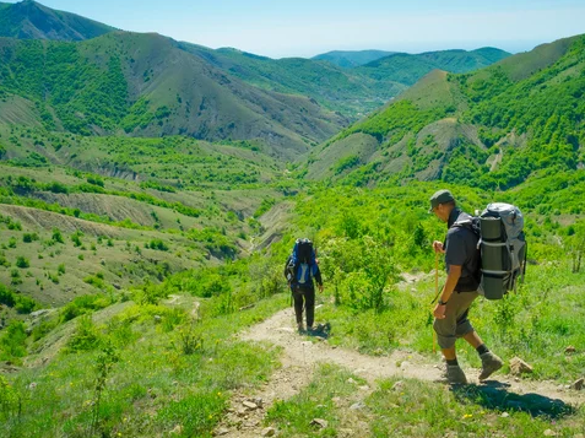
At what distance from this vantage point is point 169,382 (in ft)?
28.2

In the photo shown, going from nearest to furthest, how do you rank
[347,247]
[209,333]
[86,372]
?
[86,372] → [209,333] → [347,247]

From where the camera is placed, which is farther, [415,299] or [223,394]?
[415,299]

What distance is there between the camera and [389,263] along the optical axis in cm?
1242

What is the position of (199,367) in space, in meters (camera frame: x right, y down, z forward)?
(-1.85, 2.96, 9.47)

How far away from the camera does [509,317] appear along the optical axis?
8.65 m

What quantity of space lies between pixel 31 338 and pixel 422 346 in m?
40.2

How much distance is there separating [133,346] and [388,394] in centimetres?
943

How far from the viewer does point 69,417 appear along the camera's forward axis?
7.75 m

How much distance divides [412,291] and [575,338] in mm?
6444

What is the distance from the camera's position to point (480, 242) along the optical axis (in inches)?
246

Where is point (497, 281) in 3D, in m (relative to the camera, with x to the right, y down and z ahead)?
(2.72, 0.83, 6.13)

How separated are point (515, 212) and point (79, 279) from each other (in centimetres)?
7004

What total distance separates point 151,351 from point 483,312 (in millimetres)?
8217

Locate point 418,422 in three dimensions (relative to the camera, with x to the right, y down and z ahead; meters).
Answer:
(1.61, 2.60, 5.91)

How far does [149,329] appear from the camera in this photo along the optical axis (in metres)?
18.7

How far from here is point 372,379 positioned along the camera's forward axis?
7.90 meters

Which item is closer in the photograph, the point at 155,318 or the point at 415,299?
the point at 415,299

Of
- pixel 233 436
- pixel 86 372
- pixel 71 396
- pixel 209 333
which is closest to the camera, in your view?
pixel 233 436

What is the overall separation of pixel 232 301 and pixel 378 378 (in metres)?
12.4

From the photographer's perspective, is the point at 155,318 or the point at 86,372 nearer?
the point at 86,372

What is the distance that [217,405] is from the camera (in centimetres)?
731

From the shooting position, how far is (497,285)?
6.14 metres
